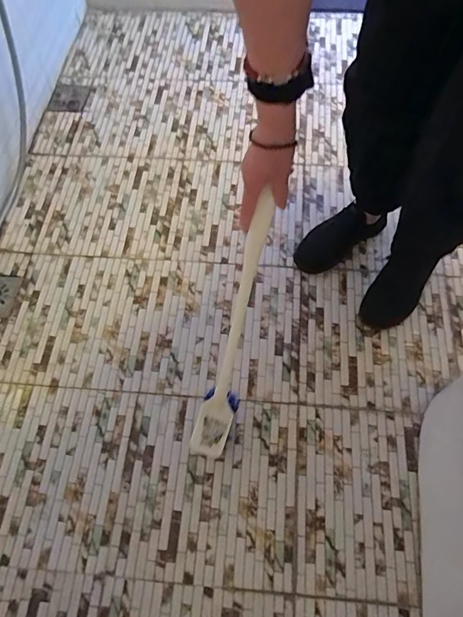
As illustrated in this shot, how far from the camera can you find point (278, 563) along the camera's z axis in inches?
26.47

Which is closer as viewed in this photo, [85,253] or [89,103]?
[85,253]

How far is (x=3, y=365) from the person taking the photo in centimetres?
85.3

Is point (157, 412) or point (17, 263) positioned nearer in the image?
point (157, 412)

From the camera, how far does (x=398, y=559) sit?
0.671m

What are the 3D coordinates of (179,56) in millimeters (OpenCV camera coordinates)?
(-154, -748, 1296)

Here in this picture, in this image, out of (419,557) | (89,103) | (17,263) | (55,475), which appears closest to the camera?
(419,557)

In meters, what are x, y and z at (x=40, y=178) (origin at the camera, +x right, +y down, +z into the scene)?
(-0.483, -0.330, 1.098)

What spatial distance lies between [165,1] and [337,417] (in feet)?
4.554

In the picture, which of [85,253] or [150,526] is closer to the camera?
[150,526]

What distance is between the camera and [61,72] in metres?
1.268

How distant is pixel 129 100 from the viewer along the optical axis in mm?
1209

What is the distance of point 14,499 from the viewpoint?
733 millimetres

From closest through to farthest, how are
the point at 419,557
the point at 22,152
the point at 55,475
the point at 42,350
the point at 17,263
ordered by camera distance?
the point at 419,557
the point at 55,475
the point at 42,350
the point at 17,263
the point at 22,152

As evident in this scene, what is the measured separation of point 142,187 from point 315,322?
1.789 ft

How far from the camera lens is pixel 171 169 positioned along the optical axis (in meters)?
1.083

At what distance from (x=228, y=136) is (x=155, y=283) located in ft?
1.560

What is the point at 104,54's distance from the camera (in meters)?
1.316

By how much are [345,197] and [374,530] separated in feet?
2.356

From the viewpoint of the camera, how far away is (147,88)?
1.227 meters

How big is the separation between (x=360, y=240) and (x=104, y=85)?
86.9cm

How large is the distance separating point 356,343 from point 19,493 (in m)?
0.682

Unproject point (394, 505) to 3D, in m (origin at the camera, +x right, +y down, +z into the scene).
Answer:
(0.278, 0.336, 0.707)
